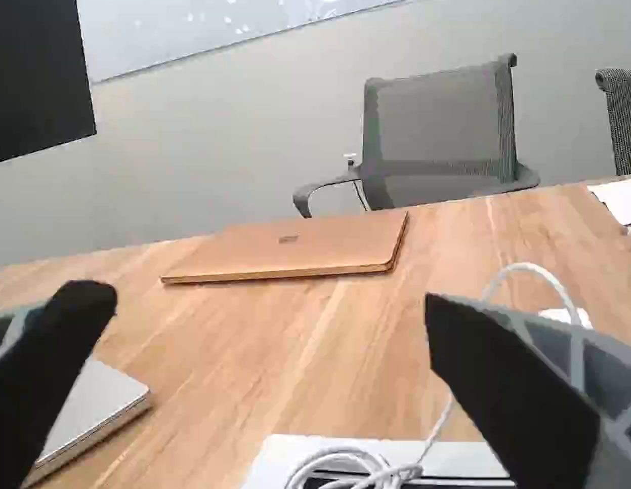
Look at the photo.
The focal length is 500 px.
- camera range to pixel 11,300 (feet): 2.3
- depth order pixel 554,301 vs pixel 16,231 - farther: pixel 16,231
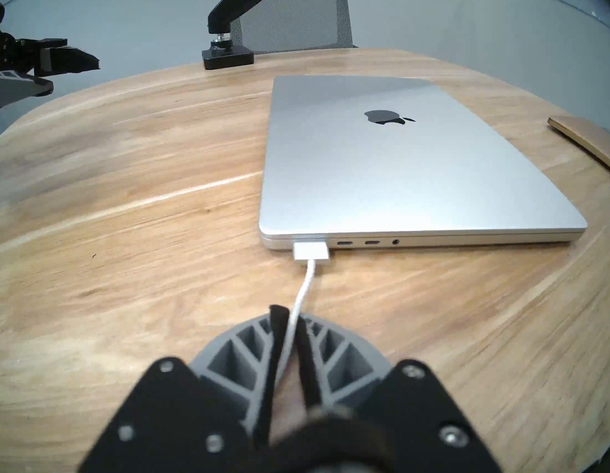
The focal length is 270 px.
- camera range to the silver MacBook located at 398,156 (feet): 0.7
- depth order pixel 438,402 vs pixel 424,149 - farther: pixel 424,149
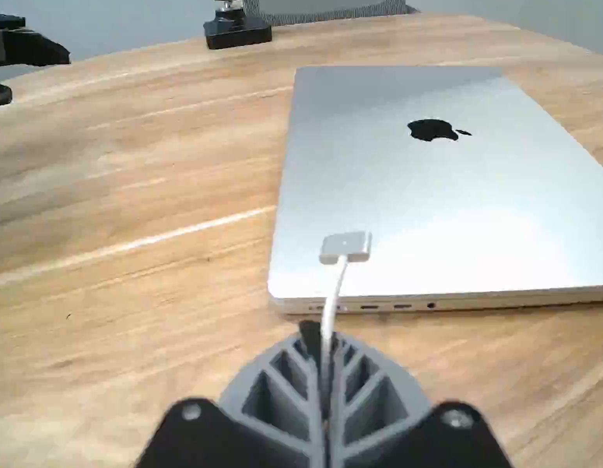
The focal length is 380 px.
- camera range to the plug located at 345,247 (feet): 0.4
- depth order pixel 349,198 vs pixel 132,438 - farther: pixel 349,198
